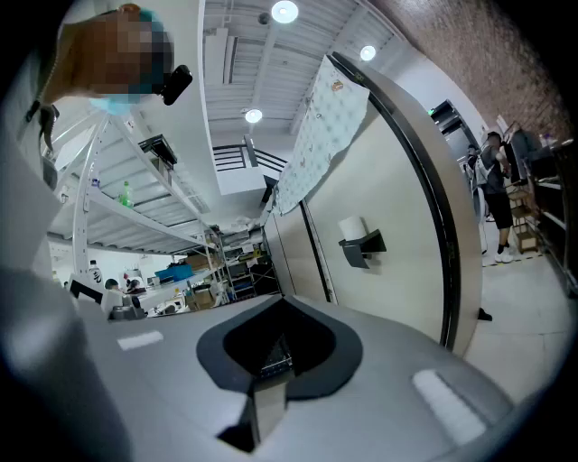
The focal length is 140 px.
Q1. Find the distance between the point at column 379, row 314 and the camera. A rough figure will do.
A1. Around 0.55 m.

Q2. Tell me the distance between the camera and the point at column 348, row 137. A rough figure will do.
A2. Around 0.48 m.

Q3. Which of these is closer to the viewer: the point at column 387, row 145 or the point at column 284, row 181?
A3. The point at column 387, row 145.

